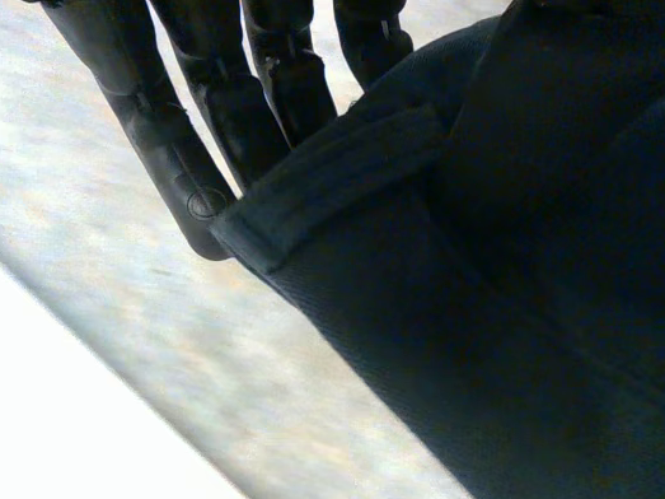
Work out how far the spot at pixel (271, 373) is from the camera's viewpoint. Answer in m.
0.559 m
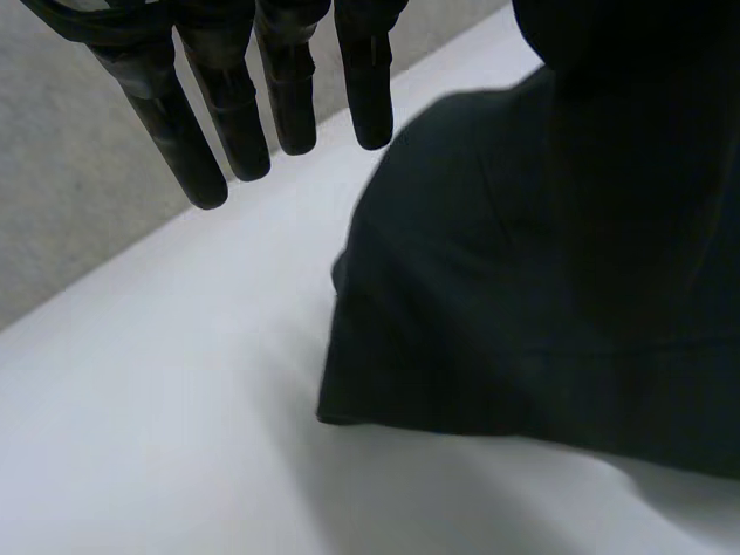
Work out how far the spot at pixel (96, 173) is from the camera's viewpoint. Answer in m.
0.609 m
